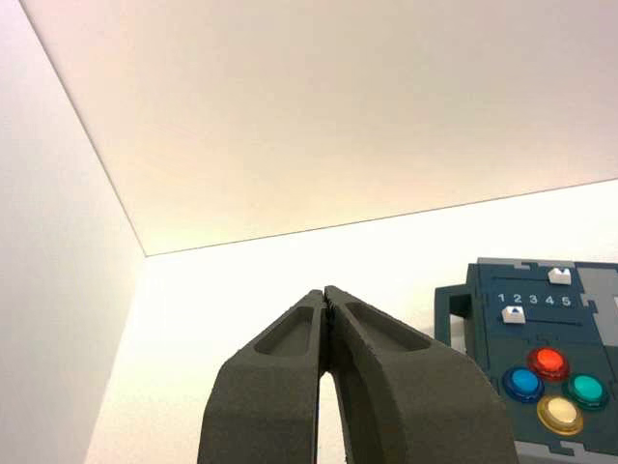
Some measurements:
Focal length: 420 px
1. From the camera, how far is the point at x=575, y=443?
32.6 cm.
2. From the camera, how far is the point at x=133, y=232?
67.3 cm.
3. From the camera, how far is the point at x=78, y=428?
45.9 cm.
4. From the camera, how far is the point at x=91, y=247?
54.5 cm.
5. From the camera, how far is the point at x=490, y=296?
44.1 cm.
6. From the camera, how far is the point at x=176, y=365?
52.9 cm.
